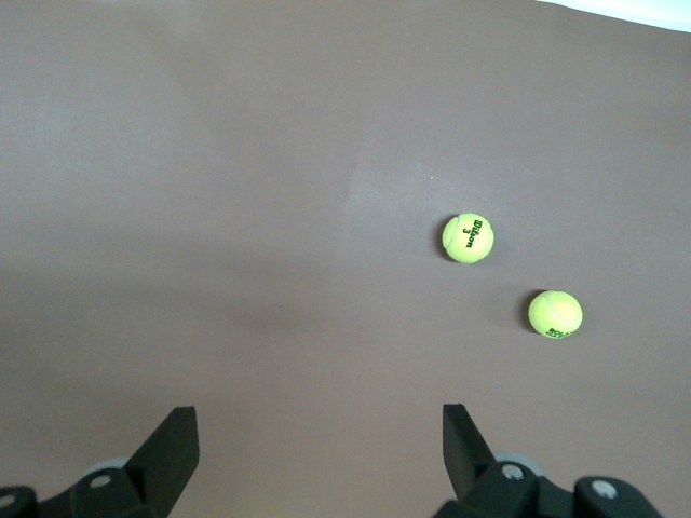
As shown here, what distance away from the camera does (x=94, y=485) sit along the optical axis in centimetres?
10.1

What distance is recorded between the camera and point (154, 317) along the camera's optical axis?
2.059 feet

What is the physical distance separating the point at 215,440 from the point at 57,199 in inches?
17.09

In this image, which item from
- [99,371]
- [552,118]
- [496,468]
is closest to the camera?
[496,468]

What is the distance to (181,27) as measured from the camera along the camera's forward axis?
592 mm

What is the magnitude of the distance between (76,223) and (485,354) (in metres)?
0.642

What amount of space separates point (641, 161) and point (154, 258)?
0.728 m

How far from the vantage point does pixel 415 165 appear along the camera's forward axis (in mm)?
606

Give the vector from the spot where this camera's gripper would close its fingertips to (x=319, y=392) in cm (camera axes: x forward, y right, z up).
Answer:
(47.1, -3.3, -14.0)

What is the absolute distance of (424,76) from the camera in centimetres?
59.4

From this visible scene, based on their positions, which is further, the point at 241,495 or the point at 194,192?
the point at 241,495

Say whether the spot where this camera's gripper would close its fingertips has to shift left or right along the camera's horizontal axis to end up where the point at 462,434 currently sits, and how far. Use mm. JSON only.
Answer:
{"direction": "right", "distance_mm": 45}

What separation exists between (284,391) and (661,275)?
0.589 metres

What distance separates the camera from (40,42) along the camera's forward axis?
59.5 centimetres

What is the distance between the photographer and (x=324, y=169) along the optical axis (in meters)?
0.607

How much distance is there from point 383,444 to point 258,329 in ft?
0.856

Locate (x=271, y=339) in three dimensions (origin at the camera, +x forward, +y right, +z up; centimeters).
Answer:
(62.8, -11.5, -11.8)

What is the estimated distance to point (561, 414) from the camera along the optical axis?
634 mm

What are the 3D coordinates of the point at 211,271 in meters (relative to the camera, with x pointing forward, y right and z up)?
(0.620, -0.204, -0.016)

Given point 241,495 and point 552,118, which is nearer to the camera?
point 552,118

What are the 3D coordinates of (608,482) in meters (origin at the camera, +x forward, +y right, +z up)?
(0.095, 0.060, -0.051)

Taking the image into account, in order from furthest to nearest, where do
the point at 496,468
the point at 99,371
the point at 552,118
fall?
the point at 99,371 > the point at 552,118 > the point at 496,468

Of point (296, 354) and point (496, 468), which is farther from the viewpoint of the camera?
point (296, 354)

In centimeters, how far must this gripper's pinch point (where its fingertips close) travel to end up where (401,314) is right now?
46.9

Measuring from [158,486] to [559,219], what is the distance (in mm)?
625

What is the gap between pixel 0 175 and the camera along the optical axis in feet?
1.998

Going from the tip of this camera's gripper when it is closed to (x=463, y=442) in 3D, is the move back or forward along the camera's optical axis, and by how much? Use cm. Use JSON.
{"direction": "back", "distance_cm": 4.4}
